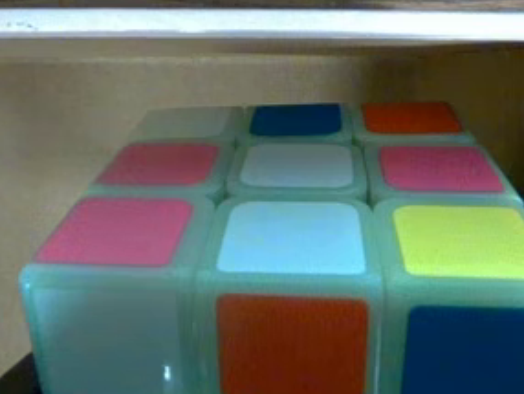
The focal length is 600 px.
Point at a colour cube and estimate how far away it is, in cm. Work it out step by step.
Pixel: (290, 270)
Edges: (198, 311), (379, 315)
Size in pixels = sqrt((379 - 198)^2 + (315 - 311)^2) = 181 px
Real size ≈ 1.9 cm
Depth = focal length * real size / size in pixels = 600 * 1.9 / 181 = 6.3 cm
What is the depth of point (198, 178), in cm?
8.4
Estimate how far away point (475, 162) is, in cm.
8.7
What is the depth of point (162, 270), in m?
0.064
